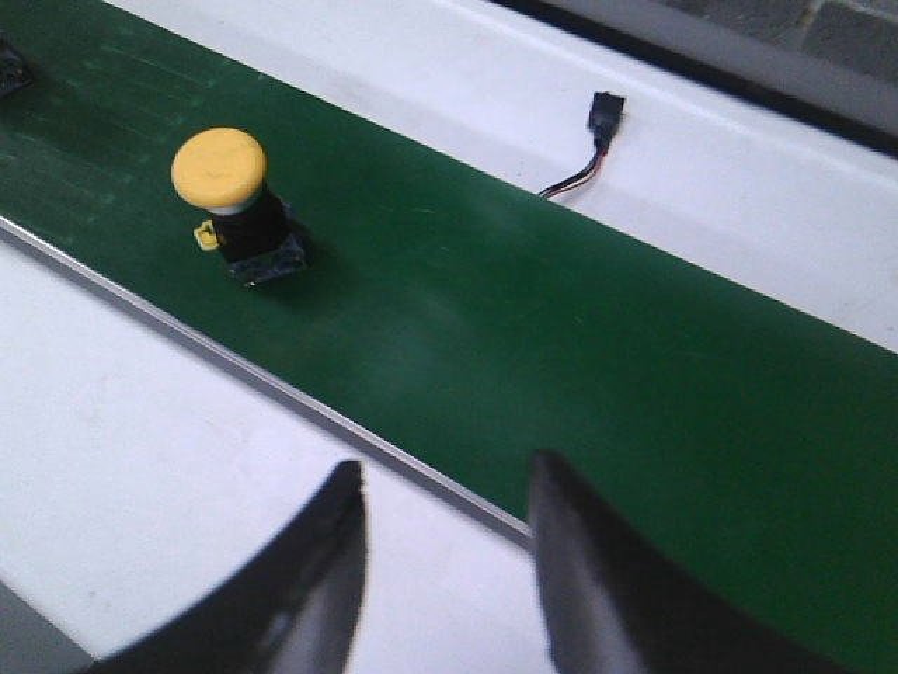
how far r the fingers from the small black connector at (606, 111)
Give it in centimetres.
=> 37.4 cm from the fingertips.
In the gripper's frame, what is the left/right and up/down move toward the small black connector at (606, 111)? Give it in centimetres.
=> You'd move 9.6 cm right and 4.1 cm up.
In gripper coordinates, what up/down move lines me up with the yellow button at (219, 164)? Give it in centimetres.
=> The gripper should go 3.2 cm up.
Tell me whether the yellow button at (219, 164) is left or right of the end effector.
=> That's left.
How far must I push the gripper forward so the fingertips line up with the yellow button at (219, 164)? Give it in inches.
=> 7.2 in forward.
